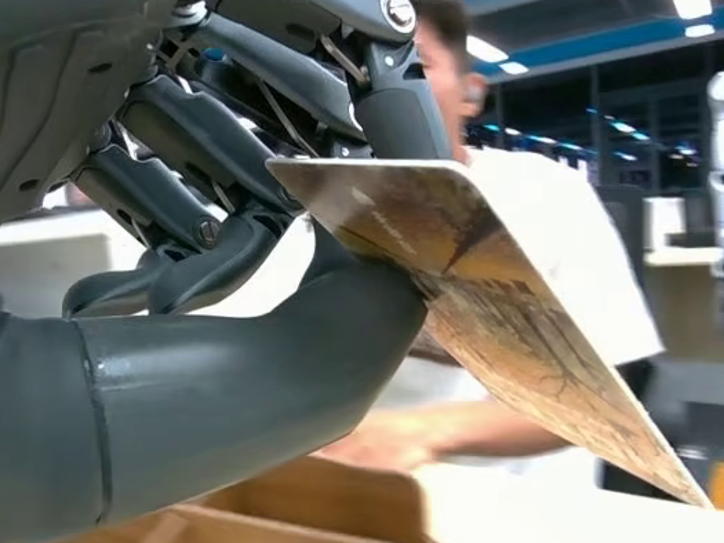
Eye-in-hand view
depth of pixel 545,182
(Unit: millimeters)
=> 783 mm
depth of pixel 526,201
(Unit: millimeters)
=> 767 mm
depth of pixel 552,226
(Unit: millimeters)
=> 756 mm
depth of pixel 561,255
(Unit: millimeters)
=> 741 mm
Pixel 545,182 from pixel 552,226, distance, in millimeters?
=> 65 mm
